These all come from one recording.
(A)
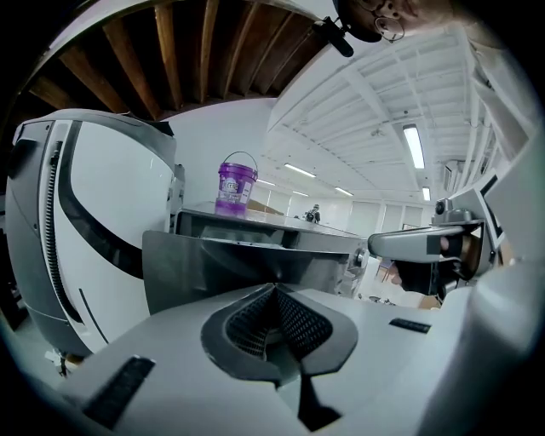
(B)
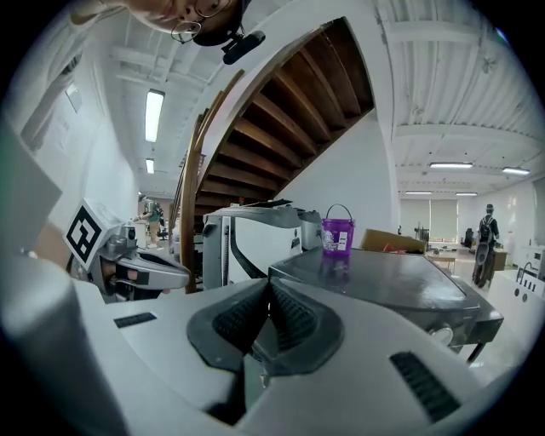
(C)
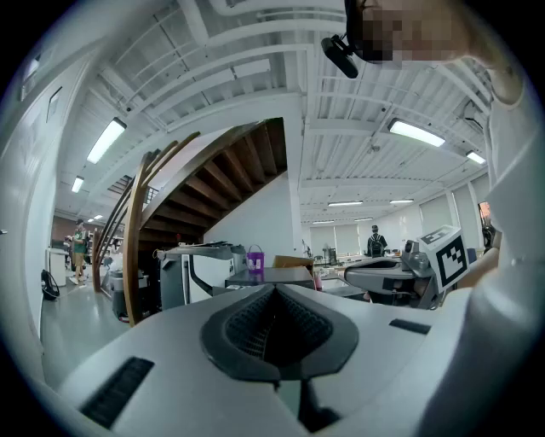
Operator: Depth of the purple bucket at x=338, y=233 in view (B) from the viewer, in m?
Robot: Roughly 0.54 metres from the viewpoint.
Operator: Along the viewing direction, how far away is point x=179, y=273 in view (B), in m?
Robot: Estimated at 0.15 metres.
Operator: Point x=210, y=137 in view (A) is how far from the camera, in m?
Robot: Roughly 1.29 metres.
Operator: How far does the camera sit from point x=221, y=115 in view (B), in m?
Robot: Somewhere near 1.08 metres.
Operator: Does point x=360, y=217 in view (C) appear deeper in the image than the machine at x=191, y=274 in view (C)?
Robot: Yes.
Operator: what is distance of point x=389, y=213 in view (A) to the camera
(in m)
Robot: It's about 4.16 metres away.
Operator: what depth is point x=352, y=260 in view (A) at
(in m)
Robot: 0.33 metres from the camera.
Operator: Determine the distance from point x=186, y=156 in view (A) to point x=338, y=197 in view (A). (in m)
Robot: Roughly 6.39 metres.
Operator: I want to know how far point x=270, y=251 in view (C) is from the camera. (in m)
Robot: Roughly 2.21 metres.
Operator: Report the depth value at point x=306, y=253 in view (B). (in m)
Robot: That's 0.60 metres.
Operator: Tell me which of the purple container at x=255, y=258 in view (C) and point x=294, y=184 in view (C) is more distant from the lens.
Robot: Farther: point x=294, y=184 in view (C)
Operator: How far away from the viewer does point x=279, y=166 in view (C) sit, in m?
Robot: Roughly 2.40 metres from the viewpoint.
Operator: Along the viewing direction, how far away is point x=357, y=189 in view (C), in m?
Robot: Looks like 3.24 metres.
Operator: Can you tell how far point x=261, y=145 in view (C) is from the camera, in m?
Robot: The camera is 1.63 metres from point x=261, y=145 in view (C).
